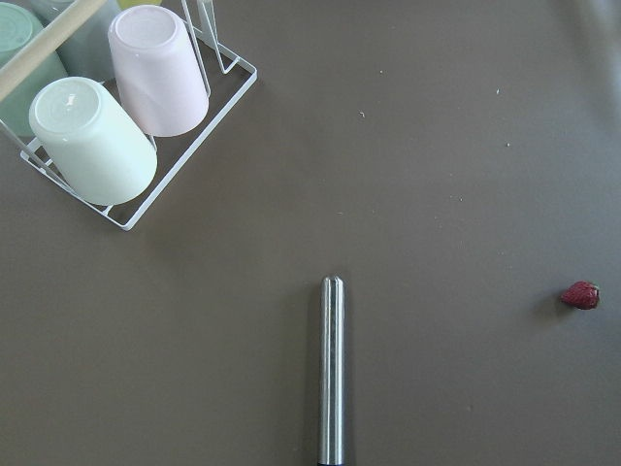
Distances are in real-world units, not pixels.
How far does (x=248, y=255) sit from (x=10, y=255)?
23.0cm

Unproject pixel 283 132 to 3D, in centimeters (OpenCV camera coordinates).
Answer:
(-3.0, -11.6, 50.6)

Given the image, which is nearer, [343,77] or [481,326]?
[481,326]

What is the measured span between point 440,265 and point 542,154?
195 mm

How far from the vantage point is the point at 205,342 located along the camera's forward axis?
438 millimetres

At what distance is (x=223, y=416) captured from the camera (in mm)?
423

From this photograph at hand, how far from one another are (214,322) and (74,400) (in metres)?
0.142

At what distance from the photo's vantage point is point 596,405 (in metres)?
0.467

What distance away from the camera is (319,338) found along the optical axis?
1.481 feet

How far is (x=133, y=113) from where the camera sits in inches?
14.65

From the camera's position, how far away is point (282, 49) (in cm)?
53.3

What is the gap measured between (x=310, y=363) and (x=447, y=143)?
11.63 inches

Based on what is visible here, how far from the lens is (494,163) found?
0.527 m

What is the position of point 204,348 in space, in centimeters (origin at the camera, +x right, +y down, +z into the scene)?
(-10.3, 10.9, 43.7)

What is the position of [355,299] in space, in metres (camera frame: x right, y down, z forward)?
(0.046, 0.066, 0.466)

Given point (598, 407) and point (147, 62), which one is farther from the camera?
point (598, 407)

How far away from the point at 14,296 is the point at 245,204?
23.8 cm

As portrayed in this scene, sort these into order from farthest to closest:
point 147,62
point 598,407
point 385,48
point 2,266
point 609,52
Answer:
point 609,52 > point 385,48 > point 598,407 > point 2,266 > point 147,62

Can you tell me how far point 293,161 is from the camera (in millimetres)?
498

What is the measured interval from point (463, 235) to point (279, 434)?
0.926 feet

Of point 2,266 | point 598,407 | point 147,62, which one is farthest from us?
point 598,407

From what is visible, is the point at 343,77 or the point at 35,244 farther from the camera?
the point at 343,77

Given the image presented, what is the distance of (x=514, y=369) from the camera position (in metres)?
0.467
